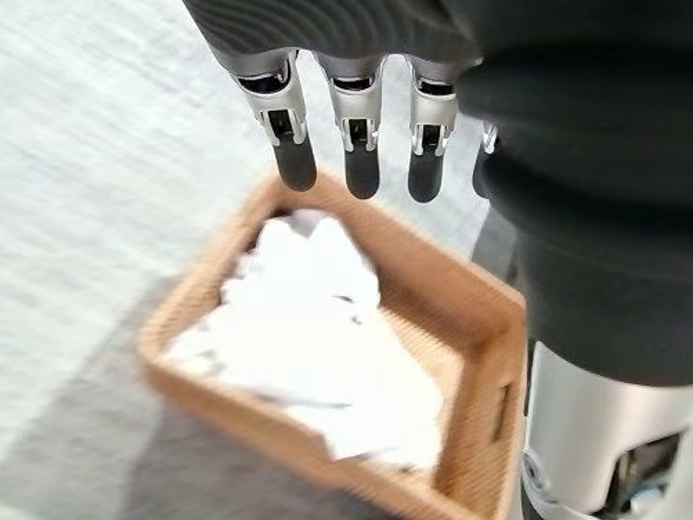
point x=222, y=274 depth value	18.6 inches
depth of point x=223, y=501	20.2 inches
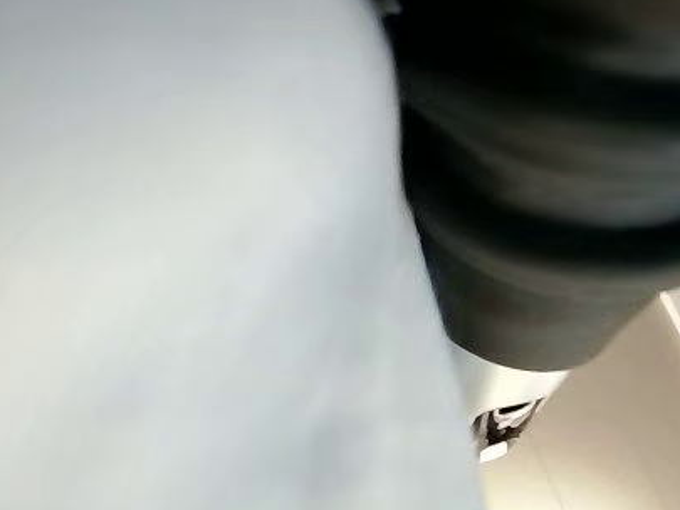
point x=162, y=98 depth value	3.2 inches
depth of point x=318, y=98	3.8 inches
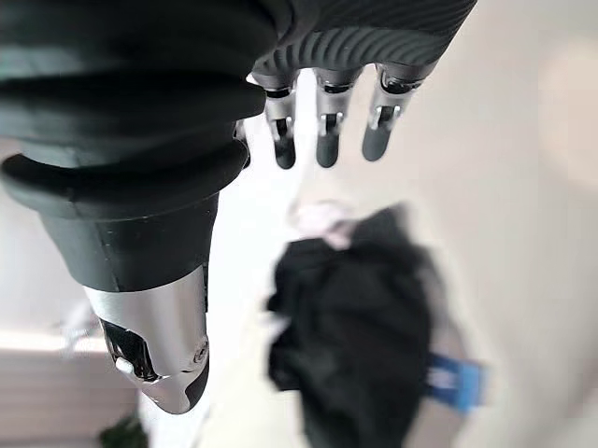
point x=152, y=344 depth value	2.9 inches
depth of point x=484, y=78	12.6 inches
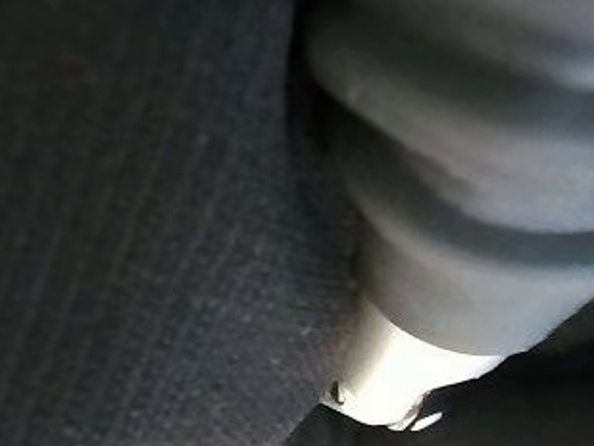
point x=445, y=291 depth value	2.8 inches
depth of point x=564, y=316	2.9 inches
